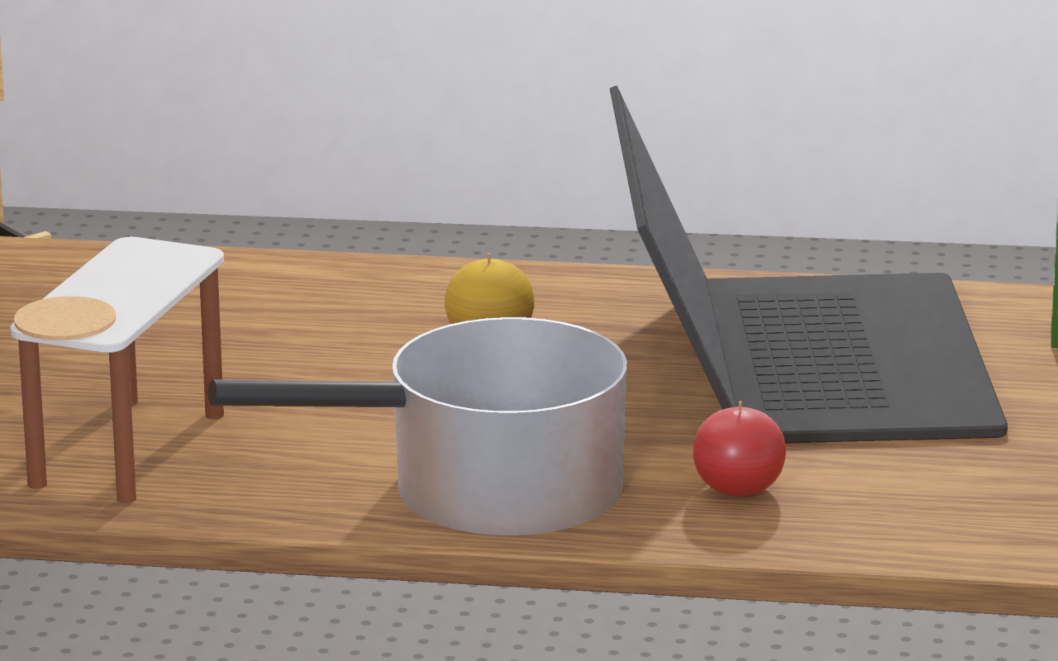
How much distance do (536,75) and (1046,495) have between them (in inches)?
113.53

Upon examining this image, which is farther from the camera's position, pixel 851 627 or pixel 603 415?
pixel 851 627

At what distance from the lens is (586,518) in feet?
10.586

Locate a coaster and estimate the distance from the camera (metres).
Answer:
(64,318), 3.235 metres

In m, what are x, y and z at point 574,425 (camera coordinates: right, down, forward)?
(0.038, 0.079, 3.180)

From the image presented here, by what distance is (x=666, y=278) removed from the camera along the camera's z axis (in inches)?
129.91

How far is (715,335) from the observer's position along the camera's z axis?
3499 mm

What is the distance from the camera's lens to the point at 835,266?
19.724ft

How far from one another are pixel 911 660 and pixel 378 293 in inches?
53.93

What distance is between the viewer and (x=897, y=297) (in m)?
3.640

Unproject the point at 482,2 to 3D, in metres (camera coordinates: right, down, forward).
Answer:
(-0.074, -0.520, 6.030)

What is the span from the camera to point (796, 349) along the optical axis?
3530 mm

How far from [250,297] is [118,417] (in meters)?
0.464

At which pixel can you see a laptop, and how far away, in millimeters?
[819, 336], 3553 millimeters

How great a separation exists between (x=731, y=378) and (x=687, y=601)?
1530mm

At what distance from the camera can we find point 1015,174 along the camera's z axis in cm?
604.0

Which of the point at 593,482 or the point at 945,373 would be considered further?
the point at 945,373

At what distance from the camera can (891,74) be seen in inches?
236.16
